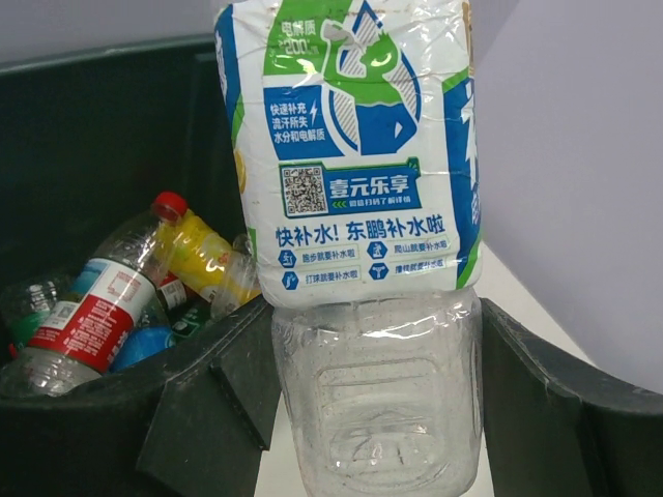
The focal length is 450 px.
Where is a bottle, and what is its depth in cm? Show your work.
Position in the image: (66, 356)
Edge pixels: (75, 282), (132, 327)
Size in pixels = √((132 - 75)² + (327 - 282)²) = 73 px
Real size ≈ 6.1 cm
Distance from the camera = focal length · real size / size in pixels = 450 · 6.1 / 73 = 37.6 cm
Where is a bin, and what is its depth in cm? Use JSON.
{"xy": [87, 129], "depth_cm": 37.0}
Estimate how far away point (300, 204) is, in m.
0.104
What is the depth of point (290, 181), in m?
0.102
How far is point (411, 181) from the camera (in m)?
0.105
